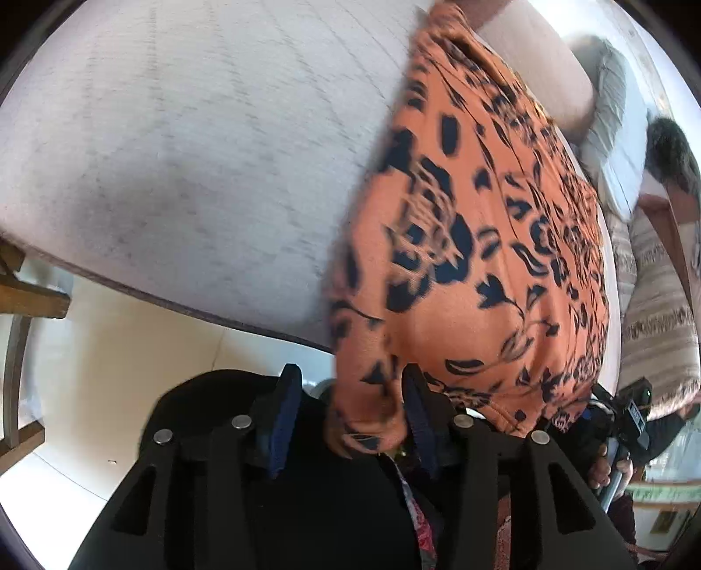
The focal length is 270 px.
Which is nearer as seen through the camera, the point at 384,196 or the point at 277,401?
the point at 277,401

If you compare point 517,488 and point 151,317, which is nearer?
point 517,488

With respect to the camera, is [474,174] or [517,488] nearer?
[517,488]

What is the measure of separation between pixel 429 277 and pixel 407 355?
1.44 inches

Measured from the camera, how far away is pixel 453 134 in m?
0.119

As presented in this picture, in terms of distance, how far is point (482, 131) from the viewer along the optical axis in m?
0.128

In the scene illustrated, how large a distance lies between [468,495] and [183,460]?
68mm

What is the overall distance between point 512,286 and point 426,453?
10.8 centimetres

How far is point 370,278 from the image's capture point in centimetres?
10.7

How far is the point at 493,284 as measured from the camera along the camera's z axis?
125 mm

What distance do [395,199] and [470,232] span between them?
0.139ft

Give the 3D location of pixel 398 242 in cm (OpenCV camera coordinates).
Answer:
(2.0, -2.4, 11.0)

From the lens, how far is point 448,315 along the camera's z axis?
11.7 cm

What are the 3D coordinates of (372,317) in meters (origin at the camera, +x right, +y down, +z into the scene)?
(0.009, 0.007, 0.107)

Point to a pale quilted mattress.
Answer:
(197, 153)

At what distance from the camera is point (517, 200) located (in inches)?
5.43

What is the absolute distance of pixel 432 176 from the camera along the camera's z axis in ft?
0.376

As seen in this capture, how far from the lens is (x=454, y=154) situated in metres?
0.119
